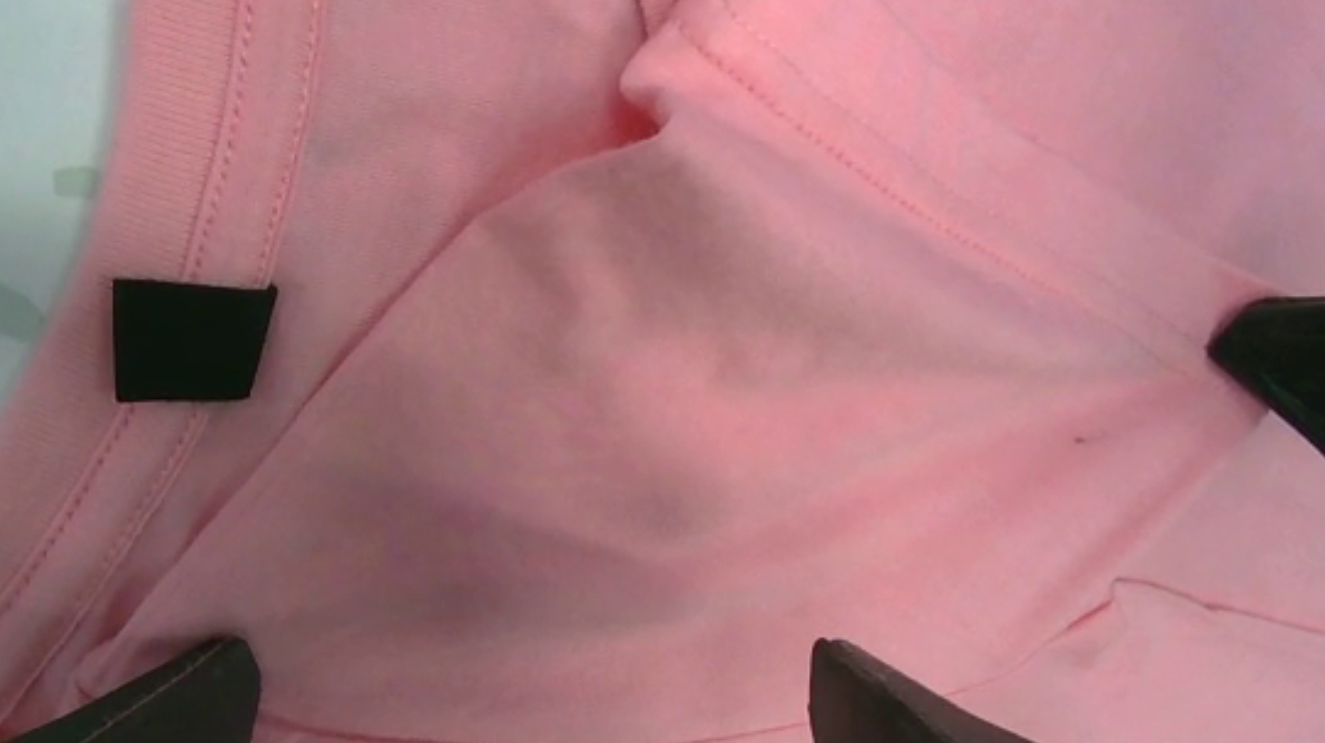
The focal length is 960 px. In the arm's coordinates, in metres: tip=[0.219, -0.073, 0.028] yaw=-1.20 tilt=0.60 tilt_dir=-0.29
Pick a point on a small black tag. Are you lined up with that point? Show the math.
Small black tag: at (185, 339)
Spot straight below the gripper: (487, 603)
Gap right in the image ≈ -0.042 m
Gap up in the image ≈ 0.051 m
Image right, in the arm's axes = (cos(yaw), sin(yaw)) = (cos(-1.20), sin(-1.20)) = (0.362, -0.932)
Image up, in the arm's axes = (-sin(yaw), cos(yaw)) = (0.932, 0.362)
Move = gap right · image right + gap up · image up = -0.042 · (0.362, -0.932) + 0.051 · (0.932, 0.362) = (0.032, 0.058) m
New position = tip + move = (0.219, -0.073) + (0.032, 0.058) = (0.251, -0.015) m
Distance to move = √(0.032² + 0.058²) = 0.066 m
Lined up (within 0.02 m)? 0.066 ≥ 0.02, so no
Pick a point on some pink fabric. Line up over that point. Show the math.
Pink fabric: at (756, 270)
Spot straight below the gripper: (487, 603)
Gap right in the image ≈ 0.050 m
Gap up in the image ≈ 0.055 m
Image right, in the arm's axes = (cos(yaw), sin(yaw)) = (cos(-1.20), sin(-1.20)) = (0.362, -0.932)
Image up, in the arm's axes = (-sin(yaw), cos(yaw)) = (0.932, 0.362)
Move = gap right · image right + gap up · image up = 0.050 · (0.362, -0.932) + 0.055 · (0.932, 0.362) = (0.069, -0.027) m
New position = tip + move = (0.219, -0.073) + (0.069, -0.027) = (0.288, -0.100) m
Distance to move = √(0.069² + (-0.027)²) = 0.074 m
Lined up before moving (within 0.02 m)? 0.074 ≥ 0.02, so no
